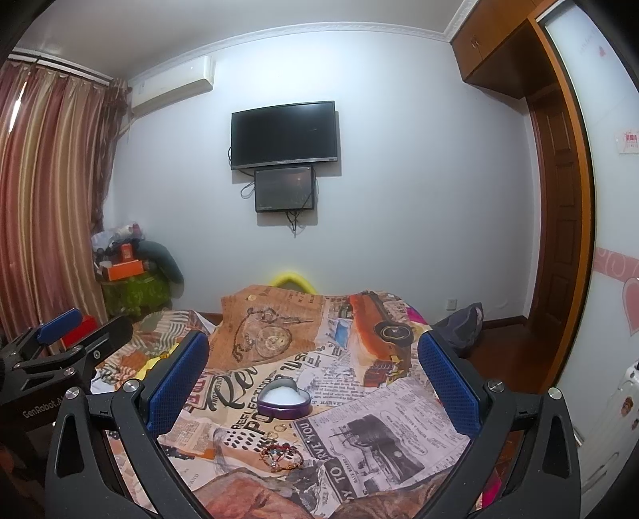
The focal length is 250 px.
> Check whether the distance from the camera to point (344, 208) exceeds 90 cm.
[a] No
[b] Yes
[b] Yes
> As seen in the photo, which lies farther from the camera: point (503, 136) or point (371, 409)?
[a] point (371, 409)
[b] point (503, 136)
[b] point (503, 136)
> What is the distance between the camera and point (353, 385)?
[a] 20 cm
[b] 49 cm
[c] 31 cm
[d] 76 cm
[b] 49 cm
> How do point (285, 254) and point (335, 379) compare, which is closer to the camera?
[a] point (335, 379)
[b] point (285, 254)
[a] point (335, 379)
